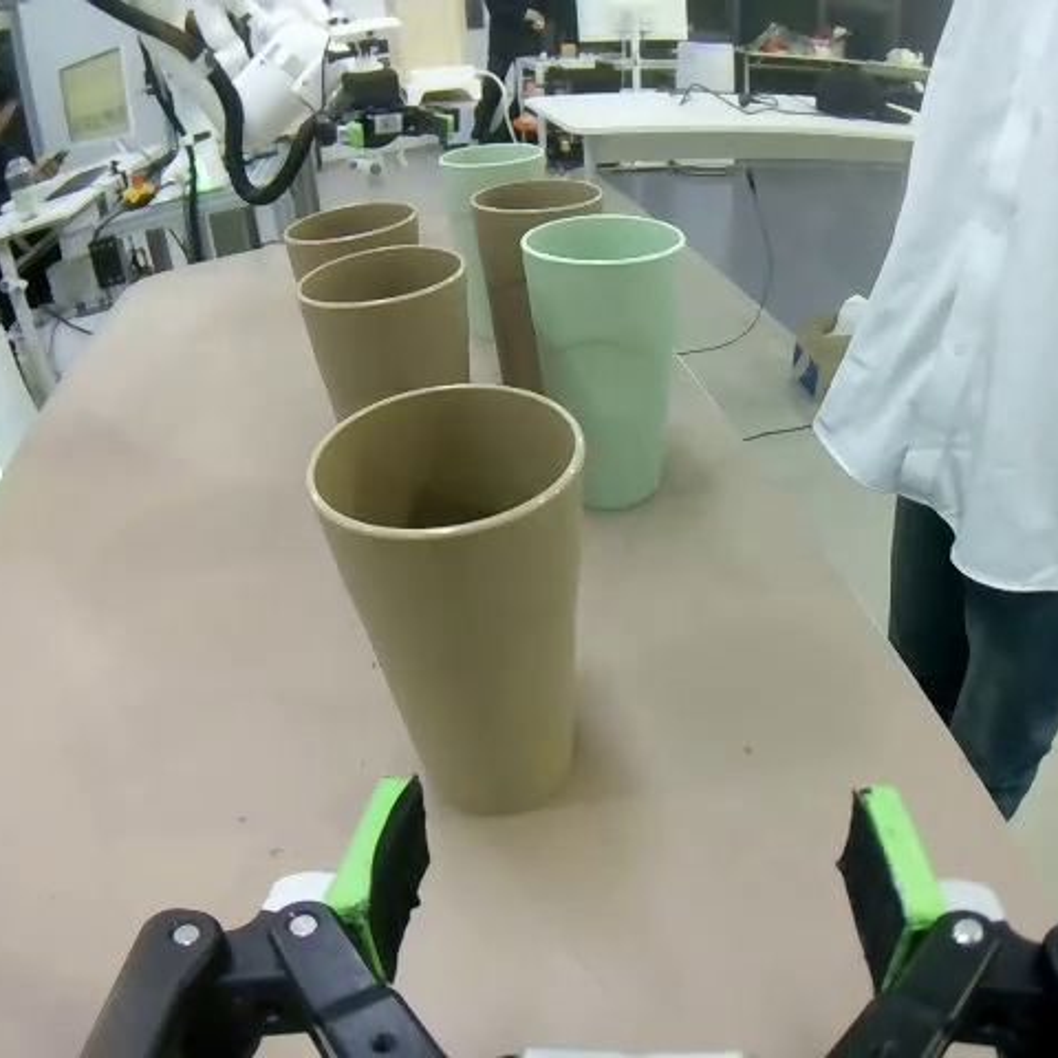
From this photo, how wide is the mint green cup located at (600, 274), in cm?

7 centimeters.

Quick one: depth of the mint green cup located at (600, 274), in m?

0.37 meters.

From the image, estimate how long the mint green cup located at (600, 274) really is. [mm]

175 millimeters.

